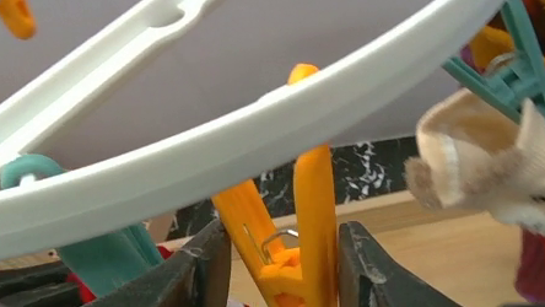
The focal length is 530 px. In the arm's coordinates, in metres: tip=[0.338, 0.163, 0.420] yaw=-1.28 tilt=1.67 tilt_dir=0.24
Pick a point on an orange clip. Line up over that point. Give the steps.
Orange clip: at (291, 272)
Where the gripper would land: (281, 232)
Error right in the image ≈ 0.004 m
Error up in the image ≈ -0.015 m
Image right, in the arm's axes = (cos(yaw), sin(yaw)) = (cos(-1.28), sin(-1.28)) = (0.287, -0.958)
Image up, in the arm's axes = (-sin(yaw), cos(yaw)) = (0.958, 0.287)
Move = error right × image right + error up × image up = 0.004 × (0.287, -0.958) + (-0.015) × (0.958, 0.287) = (-0.013, -0.008) m
New position = tip + move = (0.338, 0.163) + (-0.013, -0.008) = (0.325, 0.155) m
Distance to move = √((-0.013)² + (-0.008)²) = 0.015 m
Lined up already (within 0.02 m)? 0.015 < 0.02, so yes
